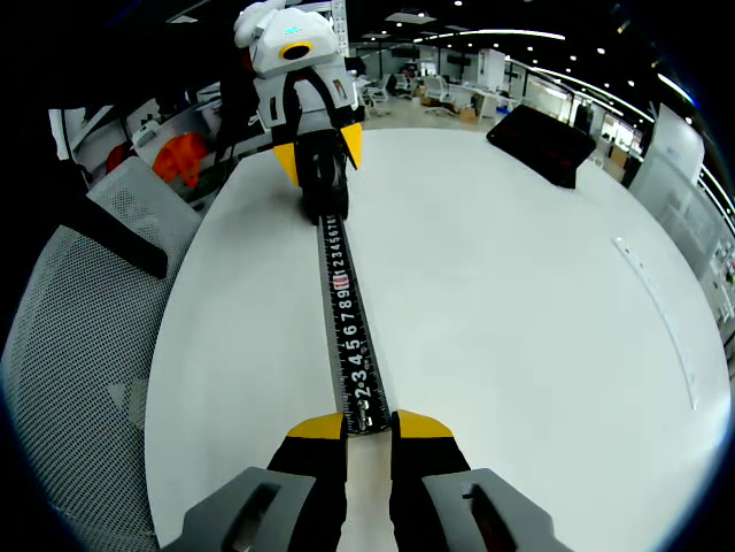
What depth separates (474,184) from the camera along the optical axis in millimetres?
282

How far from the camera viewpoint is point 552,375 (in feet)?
0.430

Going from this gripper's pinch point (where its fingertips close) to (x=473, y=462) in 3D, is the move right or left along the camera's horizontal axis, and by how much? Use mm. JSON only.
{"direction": "right", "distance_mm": 56}

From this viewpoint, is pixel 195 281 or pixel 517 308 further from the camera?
pixel 195 281

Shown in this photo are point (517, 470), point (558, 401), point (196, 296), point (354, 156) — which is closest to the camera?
point (517, 470)

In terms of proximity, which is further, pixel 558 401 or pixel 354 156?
pixel 354 156

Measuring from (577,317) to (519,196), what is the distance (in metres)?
0.191

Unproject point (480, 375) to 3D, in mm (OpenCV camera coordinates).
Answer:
(71, 53, 139)

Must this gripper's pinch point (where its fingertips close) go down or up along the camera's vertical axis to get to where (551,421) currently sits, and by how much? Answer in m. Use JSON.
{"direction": "down", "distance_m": 0.024}

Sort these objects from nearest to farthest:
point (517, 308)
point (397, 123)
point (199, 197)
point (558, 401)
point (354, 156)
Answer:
point (558, 401)
point (517, 308)
point (354, 156)
point (199, 197)
point (397, 123)

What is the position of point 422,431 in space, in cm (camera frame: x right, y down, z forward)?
(2.0, 5.4, 8.2)

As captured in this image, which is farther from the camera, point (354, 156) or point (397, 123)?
point (397, 123)

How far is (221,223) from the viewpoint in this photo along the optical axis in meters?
0.268

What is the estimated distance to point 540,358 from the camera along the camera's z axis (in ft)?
0.460

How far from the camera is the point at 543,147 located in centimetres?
32.2

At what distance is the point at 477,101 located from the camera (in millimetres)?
2912

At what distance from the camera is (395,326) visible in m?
0.165

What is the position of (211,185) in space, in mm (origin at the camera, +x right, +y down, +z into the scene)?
(-883, -596, 1054)

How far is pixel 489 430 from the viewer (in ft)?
0.383

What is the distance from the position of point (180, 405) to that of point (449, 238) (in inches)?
10.71

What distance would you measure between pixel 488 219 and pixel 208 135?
53.15 inches

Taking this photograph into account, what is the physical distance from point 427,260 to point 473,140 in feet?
1.309

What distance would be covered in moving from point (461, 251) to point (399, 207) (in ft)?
0.285

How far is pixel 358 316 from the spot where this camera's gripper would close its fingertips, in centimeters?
5.7

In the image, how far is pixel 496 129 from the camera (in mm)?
403

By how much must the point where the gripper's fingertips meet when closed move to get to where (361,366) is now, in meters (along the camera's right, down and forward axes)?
(-0.009, -0.020, 0.007)

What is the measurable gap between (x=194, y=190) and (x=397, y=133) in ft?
4.120
